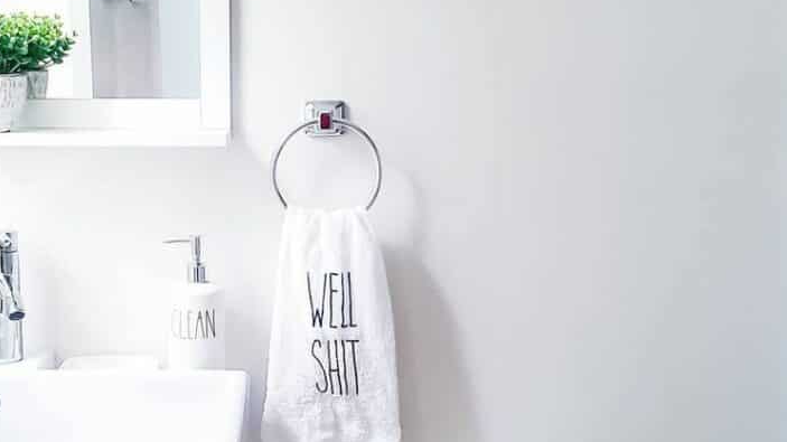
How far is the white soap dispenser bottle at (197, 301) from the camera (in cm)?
158.9
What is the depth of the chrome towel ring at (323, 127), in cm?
160.0
